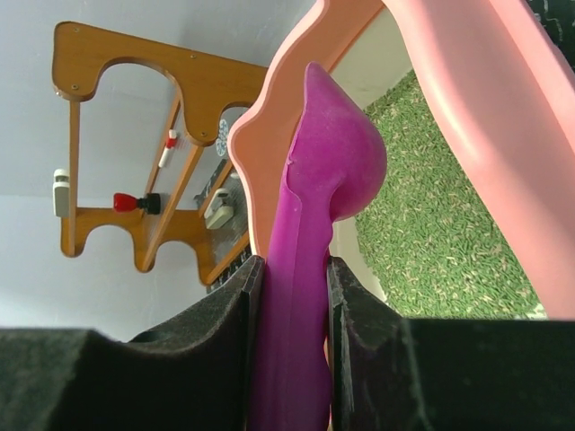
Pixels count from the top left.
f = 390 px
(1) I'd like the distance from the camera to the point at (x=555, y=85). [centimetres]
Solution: Approximately 18.3 centimetres.
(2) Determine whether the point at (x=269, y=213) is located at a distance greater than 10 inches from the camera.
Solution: yes
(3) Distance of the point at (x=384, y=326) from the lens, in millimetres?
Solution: Its depth is about 79 millimetres.
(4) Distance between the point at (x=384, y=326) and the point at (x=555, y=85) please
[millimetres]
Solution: I'd say 176 millimetres.
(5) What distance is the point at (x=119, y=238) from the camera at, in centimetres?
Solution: Approximately 100.2 centimetres.
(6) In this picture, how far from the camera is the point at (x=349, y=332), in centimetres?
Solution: 7.4 centimetres from the camera.
